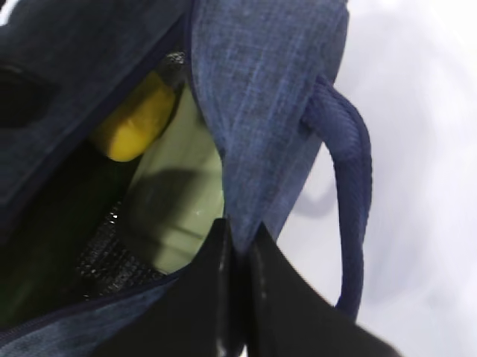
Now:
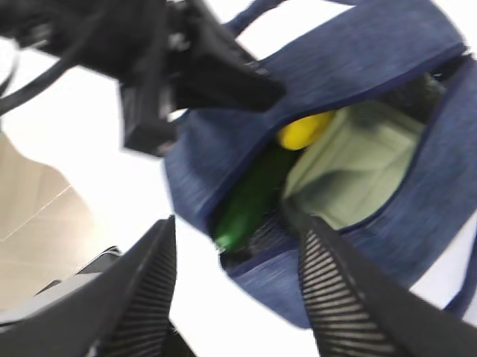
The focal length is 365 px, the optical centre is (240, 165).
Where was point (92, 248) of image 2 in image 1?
out of view
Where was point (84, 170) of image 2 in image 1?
out of view
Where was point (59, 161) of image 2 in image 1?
out of view
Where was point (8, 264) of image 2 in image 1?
out of view
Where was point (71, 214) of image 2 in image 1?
out of view
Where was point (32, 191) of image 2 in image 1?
out of view
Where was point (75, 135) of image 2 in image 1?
out of view
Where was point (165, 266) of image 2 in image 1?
on the gripper
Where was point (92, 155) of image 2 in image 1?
out of view
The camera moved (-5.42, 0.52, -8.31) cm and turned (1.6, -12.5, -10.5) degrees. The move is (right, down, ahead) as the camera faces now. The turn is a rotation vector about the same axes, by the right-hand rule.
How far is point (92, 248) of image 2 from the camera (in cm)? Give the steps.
In image 1: out of view, so can't triangulate
Depth ≈ 116.4 cm
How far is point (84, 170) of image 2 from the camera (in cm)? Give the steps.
In image 1: out of view, so can't triangulate
Depth ≈ 42.9 cm
